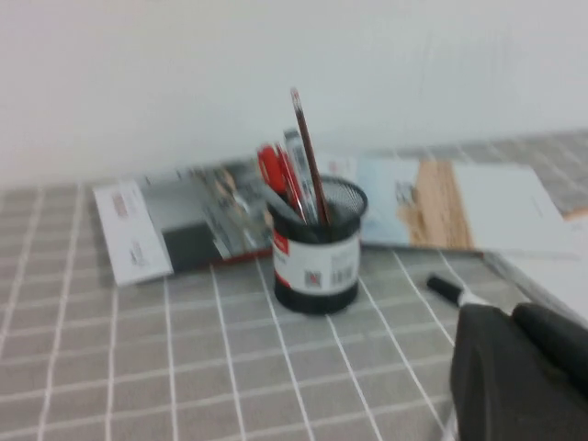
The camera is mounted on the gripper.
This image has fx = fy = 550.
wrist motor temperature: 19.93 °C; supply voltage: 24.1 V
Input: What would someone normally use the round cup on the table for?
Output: Holding pens and pencils.
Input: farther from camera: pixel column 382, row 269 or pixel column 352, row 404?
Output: pixel column 382, row 269
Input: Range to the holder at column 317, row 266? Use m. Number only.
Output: 0.487
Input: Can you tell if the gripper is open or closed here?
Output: No, too little of the gripper is clearly visible to tell whether it is open or closed.
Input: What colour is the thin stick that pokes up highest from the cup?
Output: It is a reddish brown.
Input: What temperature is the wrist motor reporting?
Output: The wrist motor is reporting 19.93 °C.
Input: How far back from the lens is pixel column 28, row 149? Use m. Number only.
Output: 0.713
